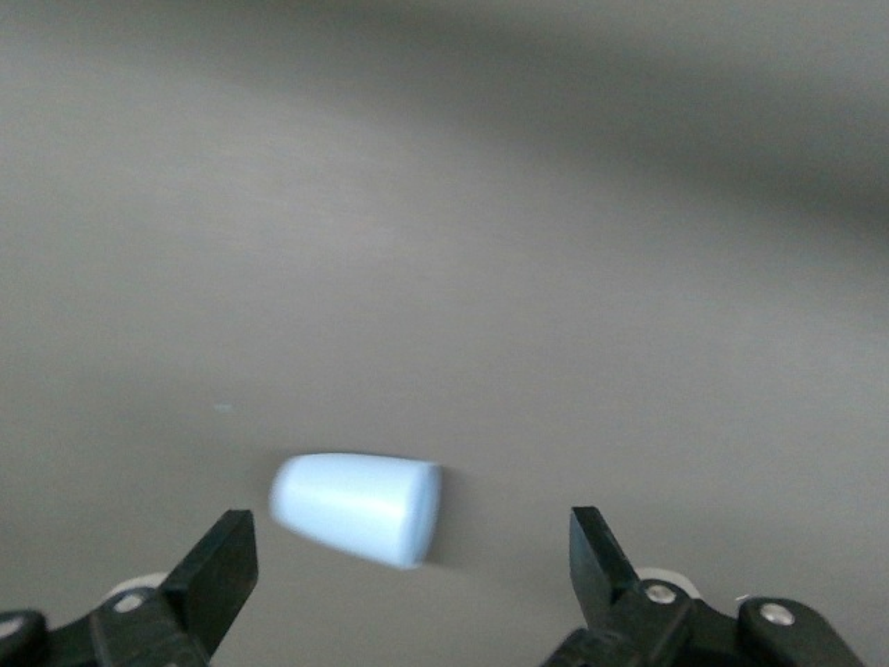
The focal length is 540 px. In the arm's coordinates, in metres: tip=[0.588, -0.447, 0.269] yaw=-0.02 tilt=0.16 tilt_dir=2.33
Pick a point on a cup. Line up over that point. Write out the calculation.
Cup: at (359, 507)
Going straight down, the gripper lands at: (474, 423)
Gap right in the picture ≈ -0.082 m
Gap up in the picture ≈ -0.055 m
Picture right, in the arm's axes = (cos(yaw), sin(yaw)) = (cos(-0.02), sin(-0.02)) = (1.000, -0.020)
Picture up, in the arm's axes = (-sin(yaw), cos(yaw)) = (0.020, 1.000)
Move = gap right × picture right + gap up × picture up = -0.082 × (1.000, -0.020) + (-0.055) × (0.020, 1.000) = (-0.083, -0.053) m
Target = tip + move = (0.588, -0.447) + (-0.083, -0.053) = (0.505, -0.500) m
Distance to move = √((-0.083)² + (-0.053)²) = 0.098 m
Lined up to begin with (within 0.02 m)? 0.098 ≥ 0.02, so no
